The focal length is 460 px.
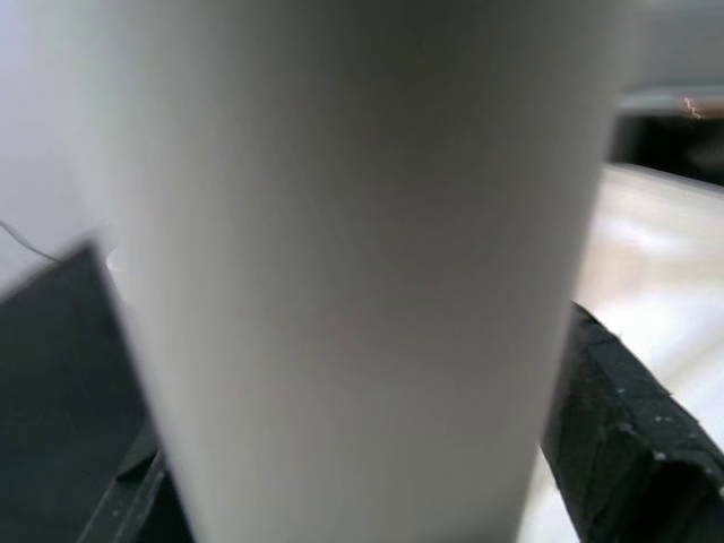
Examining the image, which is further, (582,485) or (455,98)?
(582,485)

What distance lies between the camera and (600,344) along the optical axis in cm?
6.8

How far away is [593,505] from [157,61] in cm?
7.8

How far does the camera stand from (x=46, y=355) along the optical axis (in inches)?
13.49

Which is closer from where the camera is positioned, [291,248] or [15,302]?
[291,248]

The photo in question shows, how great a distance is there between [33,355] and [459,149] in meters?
0.40

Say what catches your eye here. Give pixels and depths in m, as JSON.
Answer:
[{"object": "leg", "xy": [341, 260], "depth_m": 0.048}]

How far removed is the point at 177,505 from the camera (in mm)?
59

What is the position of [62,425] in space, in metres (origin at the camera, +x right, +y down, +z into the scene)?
(-0.187, 0.102, 0.284)

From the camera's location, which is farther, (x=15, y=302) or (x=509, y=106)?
(x=15, y=302)

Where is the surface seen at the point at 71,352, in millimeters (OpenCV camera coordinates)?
(-220, 68, 345)

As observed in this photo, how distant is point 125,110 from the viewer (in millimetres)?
59

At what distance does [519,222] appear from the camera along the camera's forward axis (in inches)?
1.98

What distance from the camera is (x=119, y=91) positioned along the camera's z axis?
60 millimetres

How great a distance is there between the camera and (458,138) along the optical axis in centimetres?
4.4

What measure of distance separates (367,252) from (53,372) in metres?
0.36

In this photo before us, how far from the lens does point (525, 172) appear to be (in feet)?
0.16

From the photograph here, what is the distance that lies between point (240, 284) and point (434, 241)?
0.02 metres
